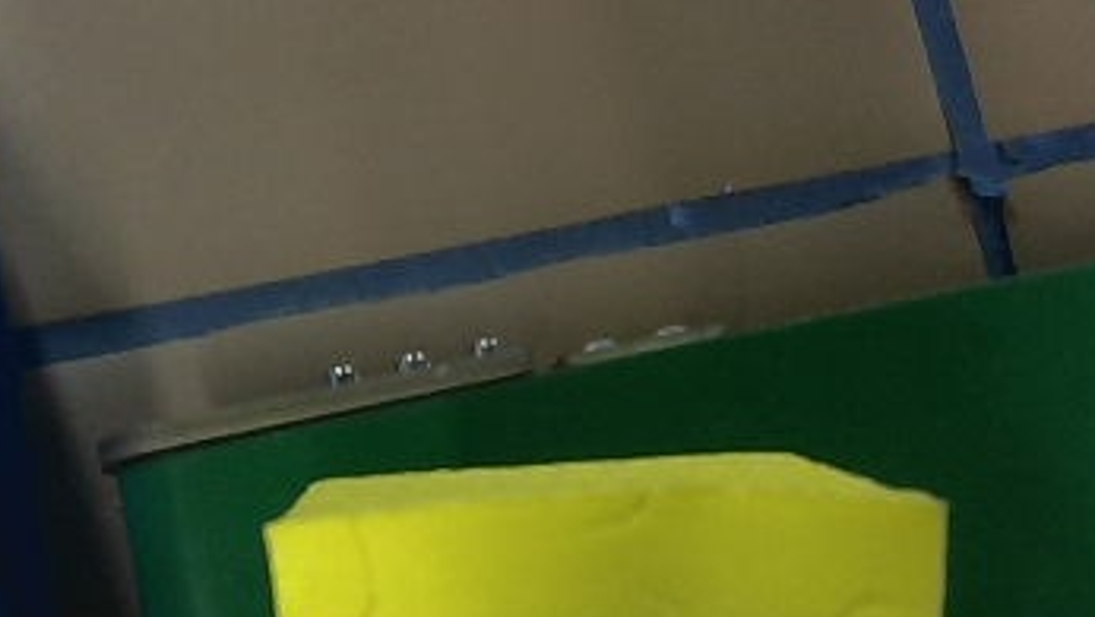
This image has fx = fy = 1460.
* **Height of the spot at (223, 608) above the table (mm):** 72
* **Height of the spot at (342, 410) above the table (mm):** 71
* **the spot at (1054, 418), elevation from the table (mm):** 69
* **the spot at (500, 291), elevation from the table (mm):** 0
